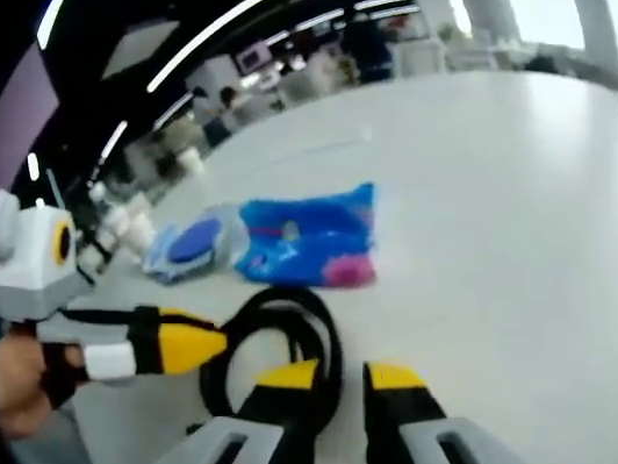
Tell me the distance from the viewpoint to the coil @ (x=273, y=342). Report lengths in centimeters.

15.5 centimeters

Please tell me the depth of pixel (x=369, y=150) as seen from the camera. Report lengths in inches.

12.4 inches

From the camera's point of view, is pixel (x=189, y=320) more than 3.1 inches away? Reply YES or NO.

YES

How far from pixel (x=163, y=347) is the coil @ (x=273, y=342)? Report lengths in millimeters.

75 millimeters

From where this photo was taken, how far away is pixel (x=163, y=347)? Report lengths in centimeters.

11.1 centimeters

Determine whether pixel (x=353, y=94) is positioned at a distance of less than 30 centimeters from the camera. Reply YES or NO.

NO

